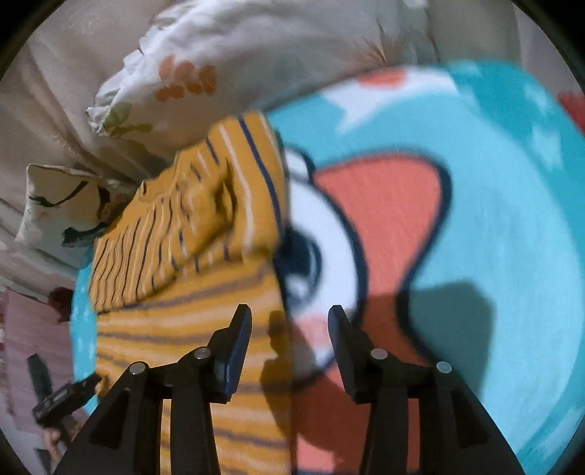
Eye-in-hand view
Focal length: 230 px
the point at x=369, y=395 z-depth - 63 mm
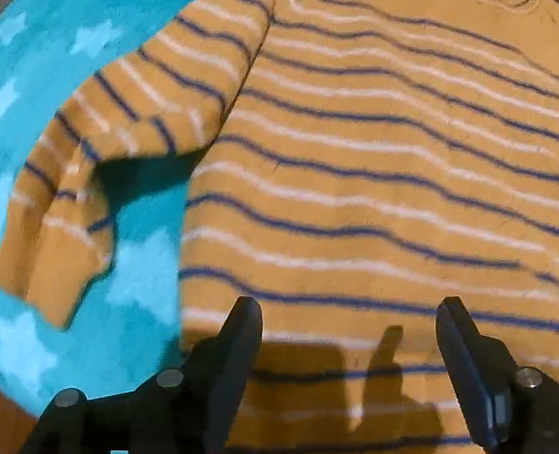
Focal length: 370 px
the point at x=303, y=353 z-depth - 174 mm
